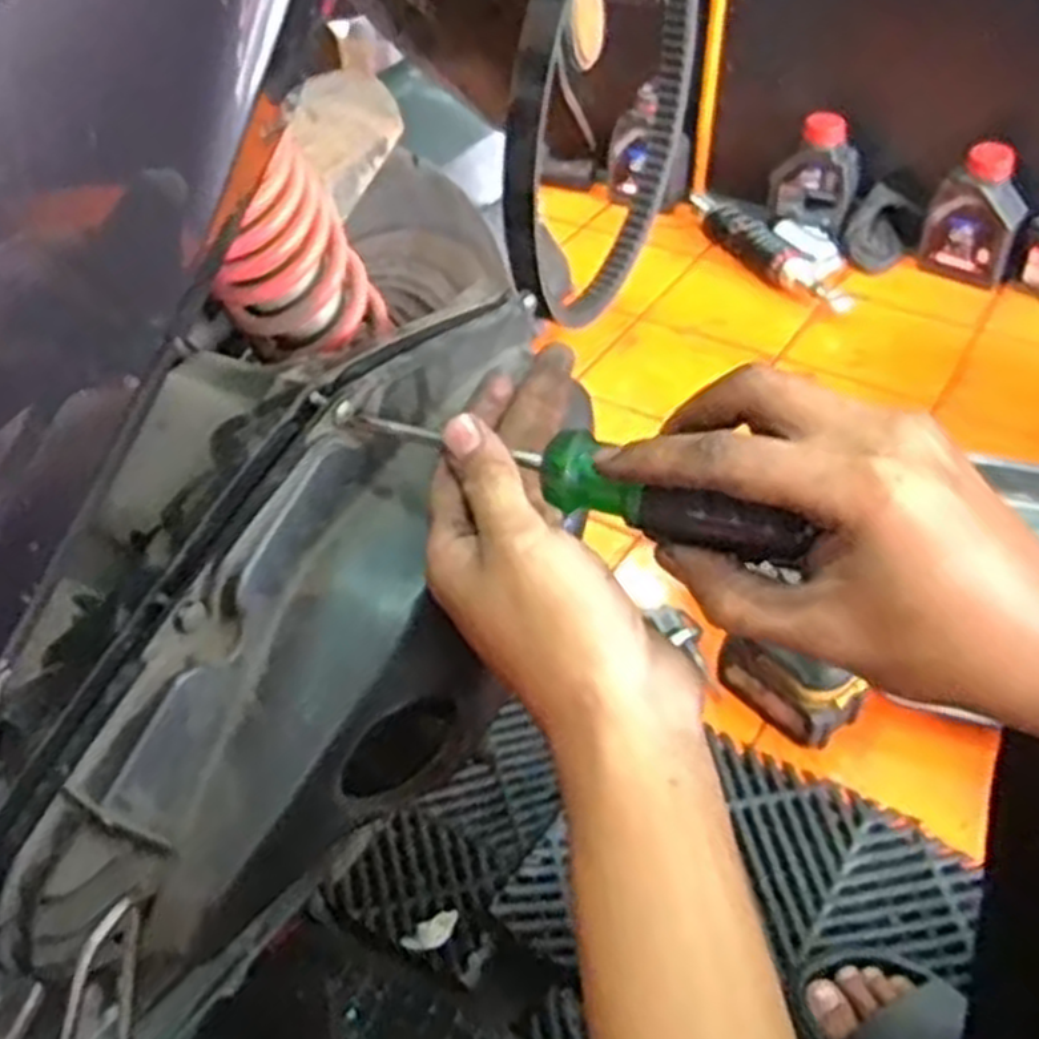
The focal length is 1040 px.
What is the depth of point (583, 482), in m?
0.363
